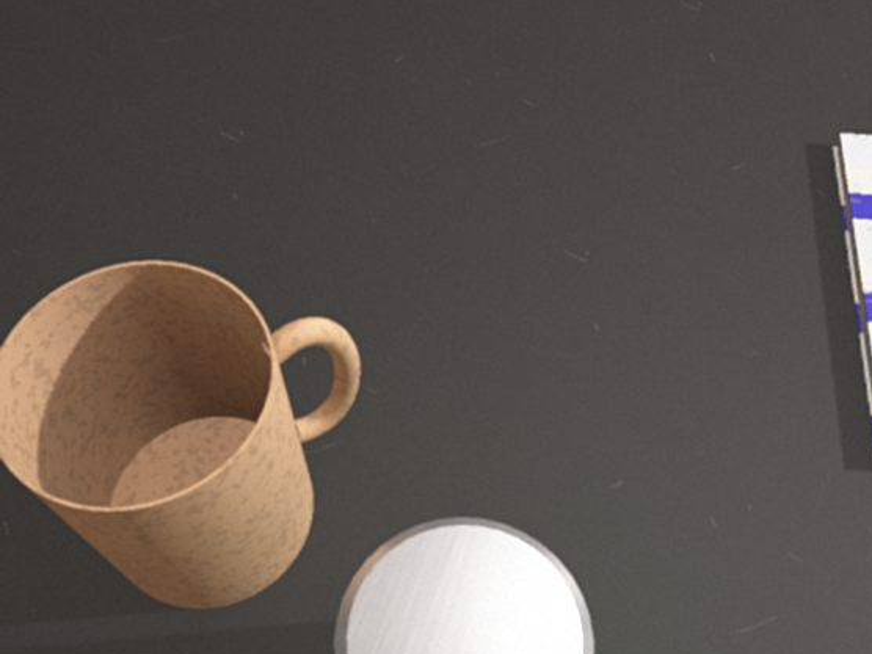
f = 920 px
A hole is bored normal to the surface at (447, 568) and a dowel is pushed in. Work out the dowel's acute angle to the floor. 90°
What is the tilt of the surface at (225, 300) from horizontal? 89°
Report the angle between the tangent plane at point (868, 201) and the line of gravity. 90°
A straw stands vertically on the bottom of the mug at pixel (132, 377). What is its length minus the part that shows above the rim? 11.1 cm
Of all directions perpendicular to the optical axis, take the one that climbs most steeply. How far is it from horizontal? 32°
